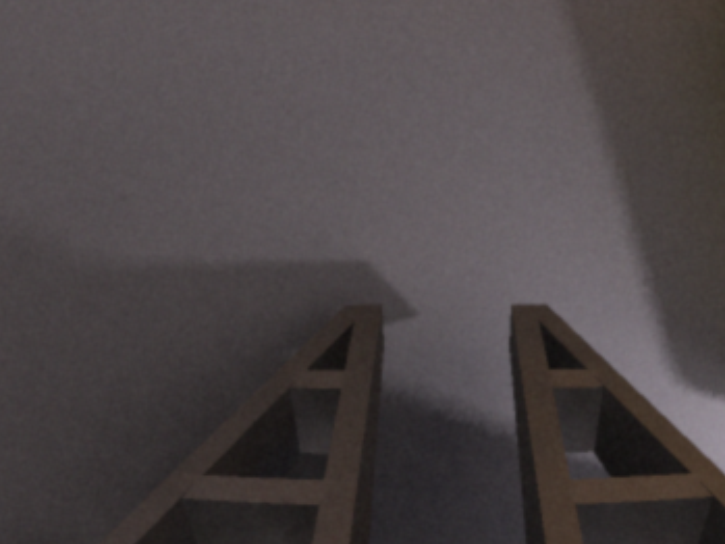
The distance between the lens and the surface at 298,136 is 11.4 cm.
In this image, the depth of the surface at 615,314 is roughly 12.1 cm.
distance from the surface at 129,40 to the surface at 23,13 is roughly 1.7 cm
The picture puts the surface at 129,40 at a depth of 11.1 cm.
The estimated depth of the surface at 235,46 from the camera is 11.4 cm.
